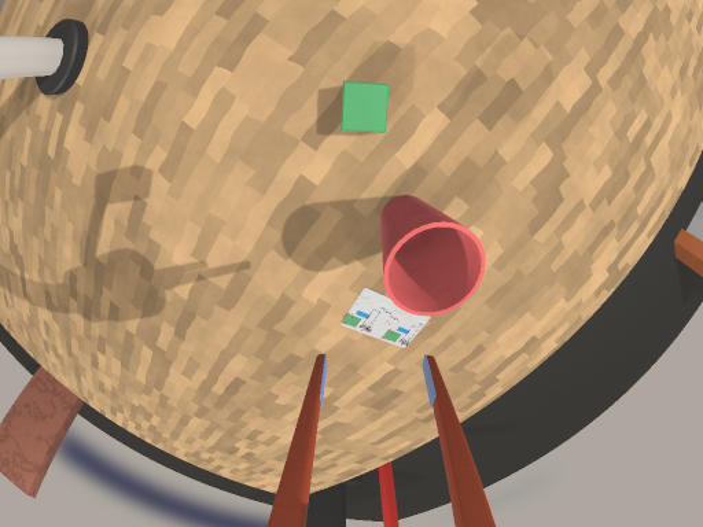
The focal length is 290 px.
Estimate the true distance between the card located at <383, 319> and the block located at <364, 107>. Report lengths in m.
0.211 m
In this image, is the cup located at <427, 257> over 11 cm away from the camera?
Yes
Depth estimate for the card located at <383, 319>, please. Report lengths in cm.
30.4 cm
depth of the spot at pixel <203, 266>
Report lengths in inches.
10.6 in
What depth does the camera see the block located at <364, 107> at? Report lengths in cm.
18.4 cm
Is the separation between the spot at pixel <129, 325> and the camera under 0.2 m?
No
